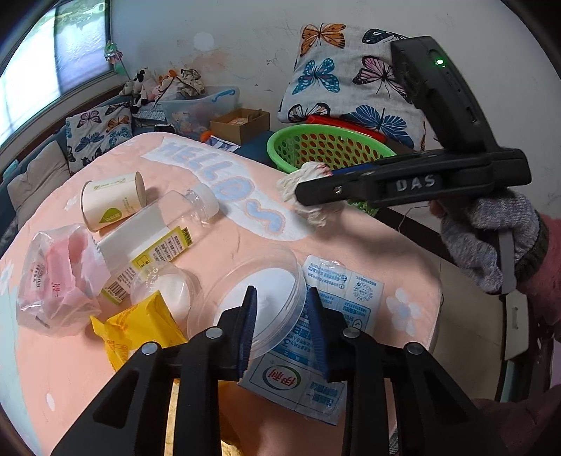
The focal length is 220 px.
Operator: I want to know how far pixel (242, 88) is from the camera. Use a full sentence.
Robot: Looking through the camera, pixel (242, 88) is about 101.0 centimetres away.
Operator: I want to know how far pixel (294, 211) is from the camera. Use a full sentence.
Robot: Looking through the camera, pixel (294, 211) is about 25.4 centimetres away.
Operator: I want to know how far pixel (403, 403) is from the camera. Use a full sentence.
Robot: Looking through the camera, pixel (403, 403) is about 4.8 centimetres away.
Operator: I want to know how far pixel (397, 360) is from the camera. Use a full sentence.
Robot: Looking through the camera, pixel (397, 360) is about 6.4 centimetres away.
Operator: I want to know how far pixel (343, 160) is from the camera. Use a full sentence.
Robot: Looking through the camera, pixel (343, 160) is about 50.0 centimetres away.
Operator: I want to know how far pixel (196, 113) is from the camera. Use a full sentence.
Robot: Looking through the camera, pixel (196, 113) is about 94.4 centimetres away.
